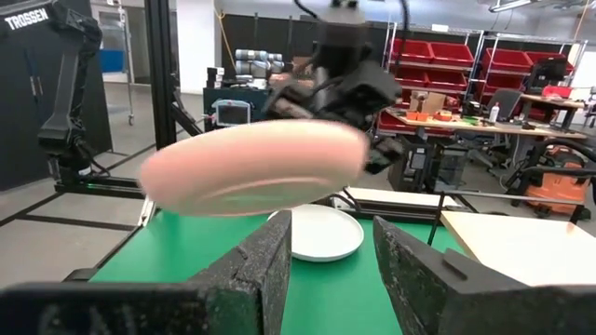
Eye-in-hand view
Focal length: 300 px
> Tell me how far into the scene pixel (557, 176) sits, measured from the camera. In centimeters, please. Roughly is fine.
242 centimeters.
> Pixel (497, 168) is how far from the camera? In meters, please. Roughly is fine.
3.36 meters.
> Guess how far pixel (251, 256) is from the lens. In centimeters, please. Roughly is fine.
7 centimeters.
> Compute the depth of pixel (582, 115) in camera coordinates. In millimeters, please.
3216 millimeters.
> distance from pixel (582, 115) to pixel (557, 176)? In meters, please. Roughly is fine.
1.39 meters.
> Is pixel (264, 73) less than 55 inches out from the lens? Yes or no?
No.
